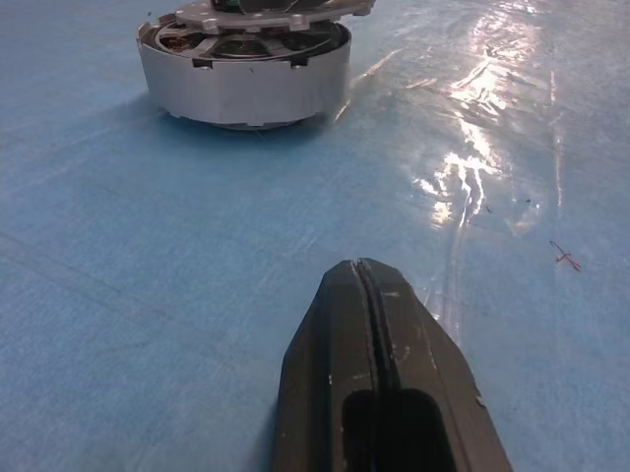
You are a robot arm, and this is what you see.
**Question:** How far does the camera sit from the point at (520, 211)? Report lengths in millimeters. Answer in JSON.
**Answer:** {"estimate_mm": 148}

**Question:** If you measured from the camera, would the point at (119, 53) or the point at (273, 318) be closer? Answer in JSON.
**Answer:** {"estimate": "point at (273, 318)"}

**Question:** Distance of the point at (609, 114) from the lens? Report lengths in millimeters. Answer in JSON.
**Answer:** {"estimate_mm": 220}

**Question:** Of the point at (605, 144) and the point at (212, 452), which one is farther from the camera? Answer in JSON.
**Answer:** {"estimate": "point at (605, 144)"}

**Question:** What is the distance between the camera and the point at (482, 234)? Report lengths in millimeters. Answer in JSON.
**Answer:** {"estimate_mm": 136}

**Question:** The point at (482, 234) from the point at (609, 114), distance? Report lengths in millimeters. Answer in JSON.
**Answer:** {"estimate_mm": 156}

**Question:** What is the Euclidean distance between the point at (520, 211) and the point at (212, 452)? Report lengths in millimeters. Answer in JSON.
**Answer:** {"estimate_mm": 133}

